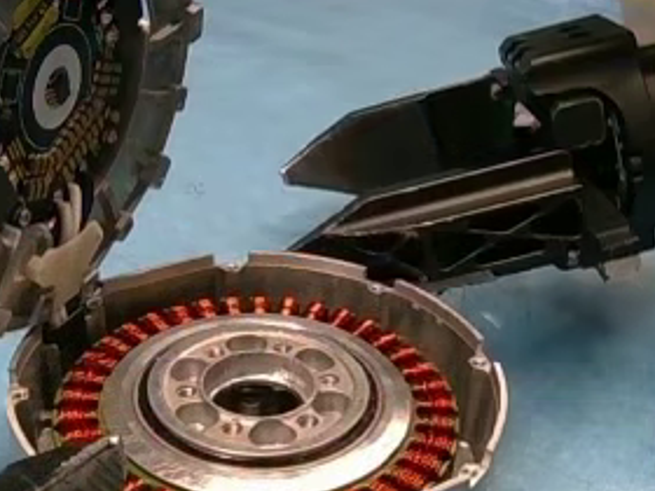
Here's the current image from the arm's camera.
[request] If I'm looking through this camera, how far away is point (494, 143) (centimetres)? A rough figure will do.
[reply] Approximately 28 cm.
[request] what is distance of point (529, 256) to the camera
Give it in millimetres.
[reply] The depth is 221 mm.
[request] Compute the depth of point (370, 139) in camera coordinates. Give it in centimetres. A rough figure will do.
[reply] It's roughly 28 cm from the lens.
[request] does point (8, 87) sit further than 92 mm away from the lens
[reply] Yes
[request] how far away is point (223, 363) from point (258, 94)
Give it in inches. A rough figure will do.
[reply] approx 10 in
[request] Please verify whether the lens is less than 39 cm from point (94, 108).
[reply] Yes
